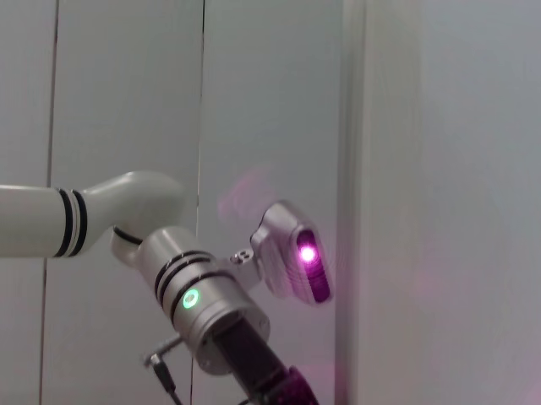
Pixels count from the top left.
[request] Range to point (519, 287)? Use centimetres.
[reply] Somewhere near 61.3 cm.
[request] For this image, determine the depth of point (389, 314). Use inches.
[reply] That's 39.6 in.
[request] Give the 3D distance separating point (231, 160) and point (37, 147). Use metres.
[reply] Estimated: 0.517 m.
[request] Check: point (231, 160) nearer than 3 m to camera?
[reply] Yes
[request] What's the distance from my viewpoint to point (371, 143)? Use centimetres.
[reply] About 112.8 cm.
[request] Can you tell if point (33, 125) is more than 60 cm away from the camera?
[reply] Yes
